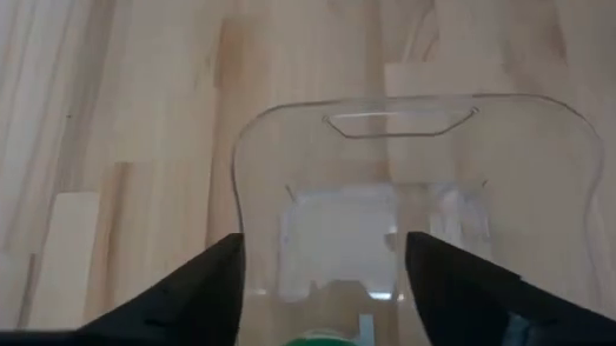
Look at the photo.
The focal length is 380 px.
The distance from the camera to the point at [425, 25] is 32.6 cm.
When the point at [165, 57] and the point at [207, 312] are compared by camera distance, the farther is the point at [165, 57].
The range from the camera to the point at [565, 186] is 27.5 cm.
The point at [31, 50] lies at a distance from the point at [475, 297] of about 43.6 cm.
